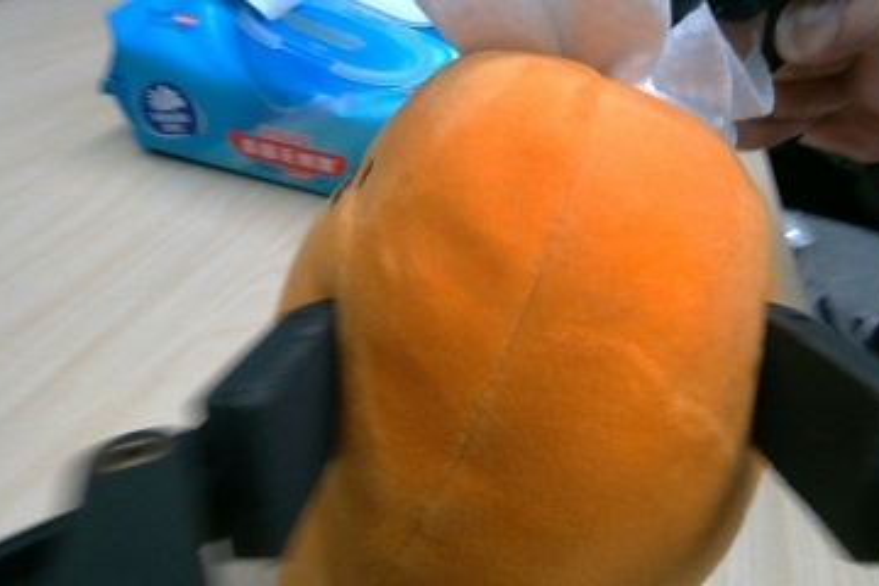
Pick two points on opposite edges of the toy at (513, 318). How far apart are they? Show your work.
True size: about 6.6 cm
Edges: (340, 318), (763, 318)
Size in pixels = 763 - 340 = 423 px
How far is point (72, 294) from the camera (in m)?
0.205
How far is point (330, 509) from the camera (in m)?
0.082
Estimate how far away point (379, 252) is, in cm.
7.9
